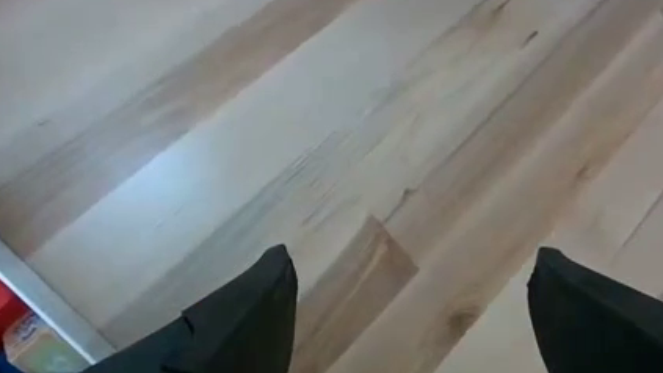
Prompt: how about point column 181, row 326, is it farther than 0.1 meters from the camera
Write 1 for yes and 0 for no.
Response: 0

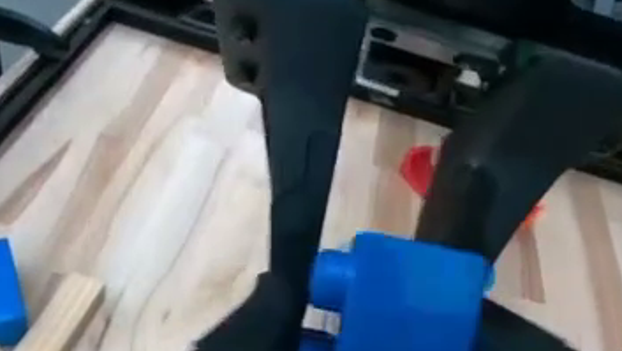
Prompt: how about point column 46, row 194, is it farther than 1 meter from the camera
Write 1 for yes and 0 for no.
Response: 0

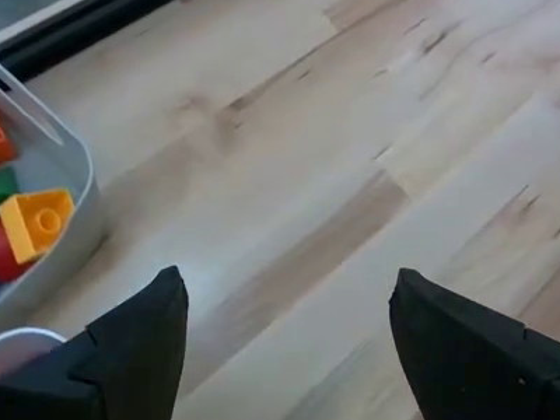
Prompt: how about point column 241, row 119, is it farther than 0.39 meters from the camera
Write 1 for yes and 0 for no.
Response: 0

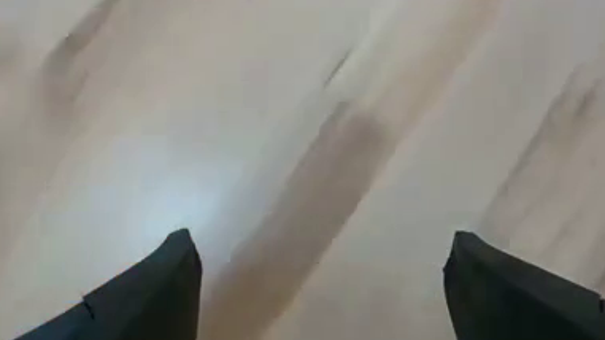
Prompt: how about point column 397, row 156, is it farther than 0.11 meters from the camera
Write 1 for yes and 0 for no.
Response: 1

